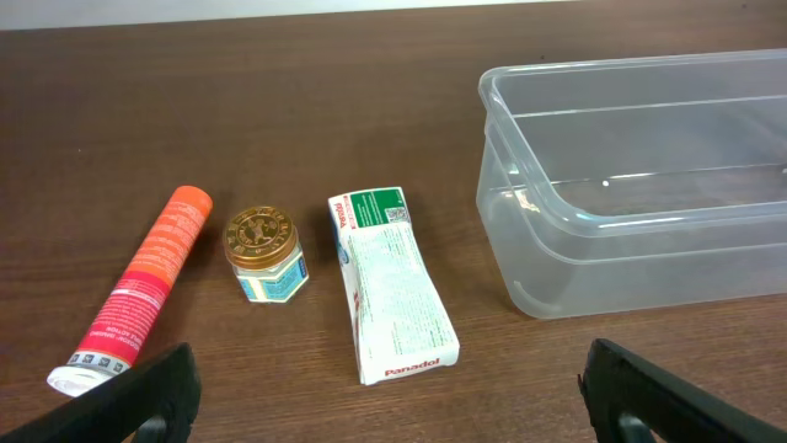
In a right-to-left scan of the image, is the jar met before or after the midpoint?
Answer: after
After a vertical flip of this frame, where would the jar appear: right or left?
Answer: left
